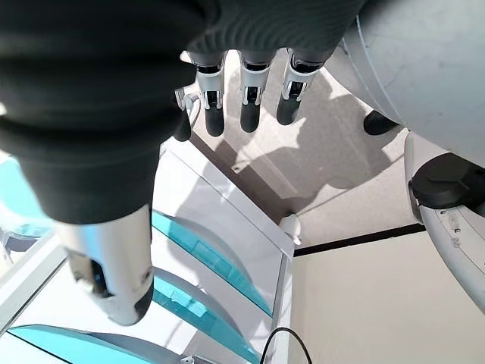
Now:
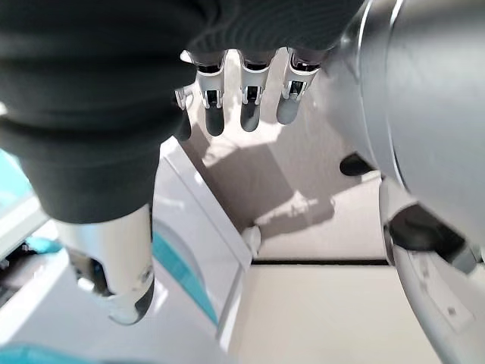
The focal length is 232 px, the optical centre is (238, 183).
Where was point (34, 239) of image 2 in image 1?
hidden
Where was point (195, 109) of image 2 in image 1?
hidden
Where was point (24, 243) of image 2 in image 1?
hidden
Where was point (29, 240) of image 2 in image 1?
hidden
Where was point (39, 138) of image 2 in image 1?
on the gripper
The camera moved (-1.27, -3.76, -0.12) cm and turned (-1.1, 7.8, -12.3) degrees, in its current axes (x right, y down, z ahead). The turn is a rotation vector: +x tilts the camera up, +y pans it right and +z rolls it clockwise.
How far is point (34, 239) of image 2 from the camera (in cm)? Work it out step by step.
In image 1: hidden, so can't triangulate
Depth by eye ≈ 35.5 cm
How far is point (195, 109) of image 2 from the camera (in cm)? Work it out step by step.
In image 1: hidden, so can't triangulate
Depth by eye ≈ 76.3 cm
